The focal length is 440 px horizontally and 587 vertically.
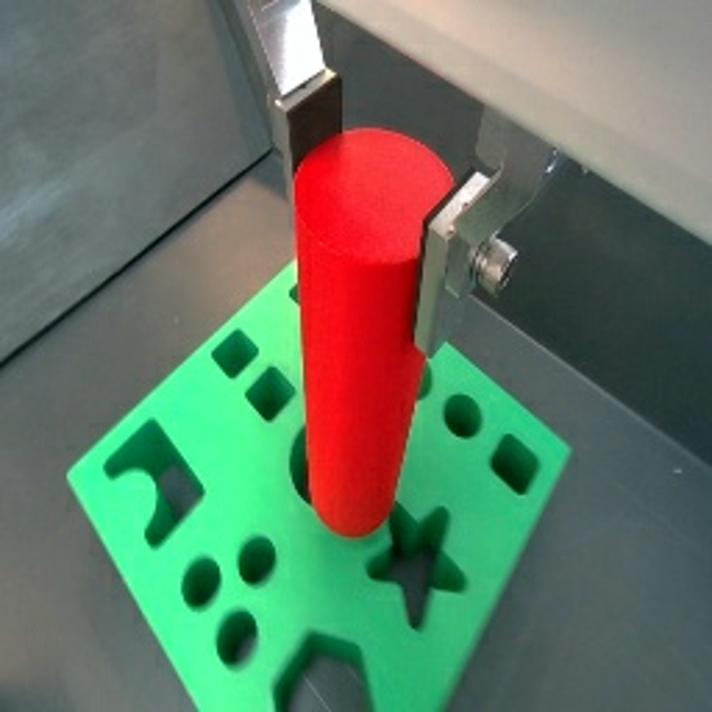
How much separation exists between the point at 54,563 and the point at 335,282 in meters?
0.282

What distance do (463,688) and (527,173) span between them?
24.4 cm

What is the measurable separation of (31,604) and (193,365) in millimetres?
153

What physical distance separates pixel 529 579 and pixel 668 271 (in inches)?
7.30

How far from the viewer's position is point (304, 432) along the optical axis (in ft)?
0.959

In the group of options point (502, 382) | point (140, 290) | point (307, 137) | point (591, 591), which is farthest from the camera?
point (140, 290)

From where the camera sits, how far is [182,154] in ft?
1.478

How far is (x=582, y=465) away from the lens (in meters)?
0.332

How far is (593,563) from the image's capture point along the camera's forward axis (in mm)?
297

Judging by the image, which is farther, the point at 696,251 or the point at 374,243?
the point at 696,251

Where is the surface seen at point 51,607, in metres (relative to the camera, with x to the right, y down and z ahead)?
(-0.193, 0.123, 0.279)

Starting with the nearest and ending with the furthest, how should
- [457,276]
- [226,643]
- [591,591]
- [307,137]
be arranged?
1. [457,276]
2. [307,137]
3. [226,643]
4. [591,591]

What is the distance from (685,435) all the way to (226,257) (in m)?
0.413

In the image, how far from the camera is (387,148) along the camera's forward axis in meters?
0.147

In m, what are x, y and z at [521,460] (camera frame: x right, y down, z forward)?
(0.117, 0.053, 0.293)

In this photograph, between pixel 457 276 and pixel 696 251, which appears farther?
pixel 696 251

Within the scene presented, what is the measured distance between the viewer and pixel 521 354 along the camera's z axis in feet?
1.244

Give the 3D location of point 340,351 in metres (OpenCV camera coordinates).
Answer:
(-0.002, -0.001, 0.147)

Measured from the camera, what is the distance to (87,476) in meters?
0.269

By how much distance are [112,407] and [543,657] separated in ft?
1.122

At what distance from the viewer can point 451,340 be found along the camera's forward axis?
384 mm

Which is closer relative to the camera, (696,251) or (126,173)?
(696,251)

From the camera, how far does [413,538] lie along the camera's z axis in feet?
0.898
